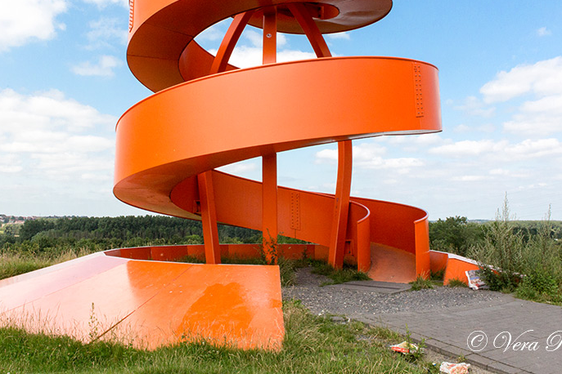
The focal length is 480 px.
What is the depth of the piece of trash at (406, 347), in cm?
489.1
